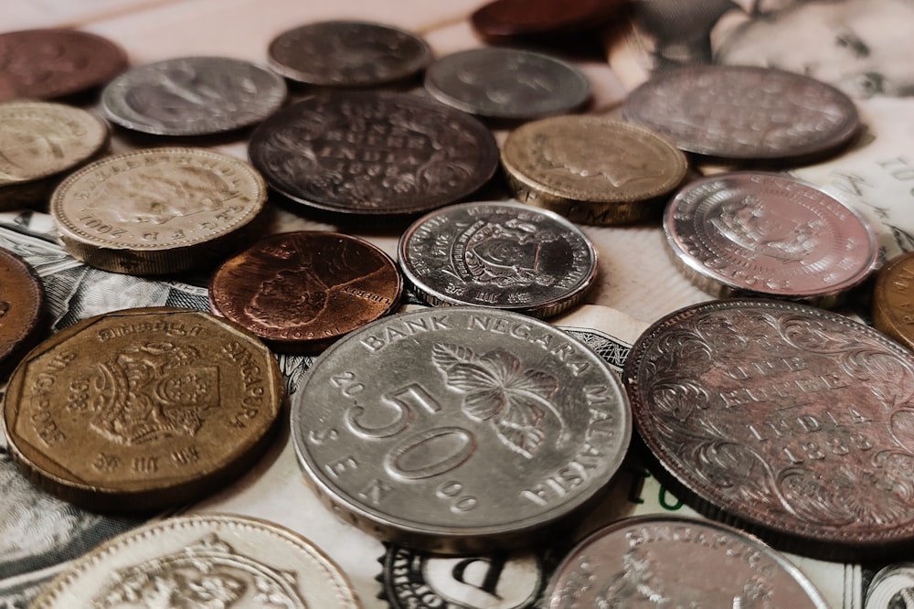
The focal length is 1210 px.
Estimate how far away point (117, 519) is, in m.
0.10
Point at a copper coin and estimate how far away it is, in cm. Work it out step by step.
Pixel: (306, 288)
Endpoints: (209, 295), (401, 281)
Apparent size = sqrt((401 - 209)^2 + (295 - 281)^2) = 193 px
True size: about 1.9 cm
Distance = focal length * true size / apparent size = 1210 * 1.9 / 193 = 11.9 cm
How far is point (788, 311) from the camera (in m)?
0.12
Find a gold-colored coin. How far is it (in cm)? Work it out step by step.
Pixel: (156, 208)
Endpoints: (56, 221), (266, 196)
Apparent size = sqrt((266 - 56)^2 + (221 - 196)^2) = 211 px
True size: about 2.2 cm
Distance = focal length * true size / apparent size = 1210 * 2.2 / 211 = 12.6 cm
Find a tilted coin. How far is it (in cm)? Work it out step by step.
Pixel: (459, 428)
Endpoints: (292, 428), (629, 428)
Apparent size = 629 - 292 = 337 px
True size: about 2.9 cm
Distance = focal length * true size / apparent size = 1210 * 2.9 / 337 = 10.4 cm
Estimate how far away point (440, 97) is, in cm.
15.6
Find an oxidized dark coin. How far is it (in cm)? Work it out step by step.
Pixel: (373, 154)
Endpoints: (249, 150), (497, 157)
Apparent size = sqrt((497 - 249)^2 + (157 - 150)^2) = 248 px
True size: about 2.9 cm
Distance = focal length * true size / apparent size = 1210 * 2.9 / 248 = 14.1 cm
